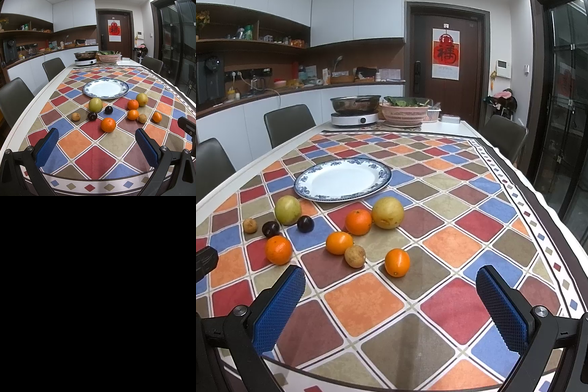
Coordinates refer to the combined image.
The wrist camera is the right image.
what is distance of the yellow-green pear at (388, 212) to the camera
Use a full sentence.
The yellow-green pear at (388, 212) appears at a camera distance of 11.6 inches.
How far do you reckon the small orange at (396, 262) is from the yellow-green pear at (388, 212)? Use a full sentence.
Measured in 3D, the distance from the small orange at (396, 262) to the yellow-green pear at (388, 212) is 3.3 inches.
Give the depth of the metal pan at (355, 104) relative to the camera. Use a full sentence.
The camera is separated from the metal pan at (355, 104) by 35.8 inches.
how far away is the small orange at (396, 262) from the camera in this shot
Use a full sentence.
Measured from the camera, the small orange at (396, 262) is 9.1 inches away.
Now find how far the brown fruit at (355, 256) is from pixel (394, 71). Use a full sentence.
The distance of pixel (394, 71) from the brown fruit at (355, 256) is about 91.1 inches.
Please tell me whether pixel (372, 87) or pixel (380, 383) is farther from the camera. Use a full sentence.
Of pixel (372, 87) and pixel (380, 383), the one farther from the camera is pixel (372, 87).
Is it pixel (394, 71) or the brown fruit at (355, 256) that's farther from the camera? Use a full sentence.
Out of pixel (394, 71) and the brown fruit at (355, 256), the one further from the camera is pixel (394, 71).
